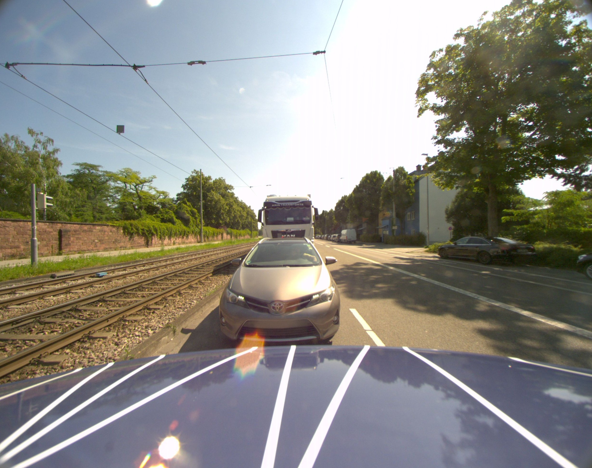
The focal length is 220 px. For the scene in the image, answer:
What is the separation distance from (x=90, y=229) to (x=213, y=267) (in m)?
11.1

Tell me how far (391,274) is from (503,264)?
8301mm

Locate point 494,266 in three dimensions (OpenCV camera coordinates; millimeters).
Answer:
(10114, 1667, 11213)

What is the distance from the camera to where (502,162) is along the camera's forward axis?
13.1 metres

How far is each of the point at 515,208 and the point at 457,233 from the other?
15.1 ft

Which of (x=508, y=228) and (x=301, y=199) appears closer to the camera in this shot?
(x=301, y=199)

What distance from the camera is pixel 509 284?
23.4 ft

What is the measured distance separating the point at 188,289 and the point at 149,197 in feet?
139

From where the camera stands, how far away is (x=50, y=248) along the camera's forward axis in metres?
12.7

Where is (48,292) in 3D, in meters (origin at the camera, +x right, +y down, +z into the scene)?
(-7.52, 1.77, 6.49)

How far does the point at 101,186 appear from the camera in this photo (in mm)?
57484

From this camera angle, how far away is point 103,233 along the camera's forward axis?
53.5 ft

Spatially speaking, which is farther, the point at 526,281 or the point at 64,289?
the point at 526,281

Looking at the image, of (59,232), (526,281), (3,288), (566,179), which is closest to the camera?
(3,288)

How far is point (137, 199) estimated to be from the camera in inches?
1658

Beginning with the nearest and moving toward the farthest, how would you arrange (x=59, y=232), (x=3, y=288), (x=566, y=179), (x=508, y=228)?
1. (x=3, y=288)
2. (x=59, y=232)
3. (x=508, y=228)
4. (x=566, y=179)

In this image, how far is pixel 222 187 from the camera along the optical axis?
2090 inches

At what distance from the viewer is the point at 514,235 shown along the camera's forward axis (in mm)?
16414

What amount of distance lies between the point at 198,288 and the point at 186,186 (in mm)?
55440

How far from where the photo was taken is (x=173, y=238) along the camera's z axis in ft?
85.3

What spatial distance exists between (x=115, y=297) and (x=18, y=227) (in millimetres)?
11442

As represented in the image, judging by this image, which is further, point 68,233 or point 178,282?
point 68,233

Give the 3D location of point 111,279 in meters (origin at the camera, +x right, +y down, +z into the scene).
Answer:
(-7.18, 1.78, 8.38)
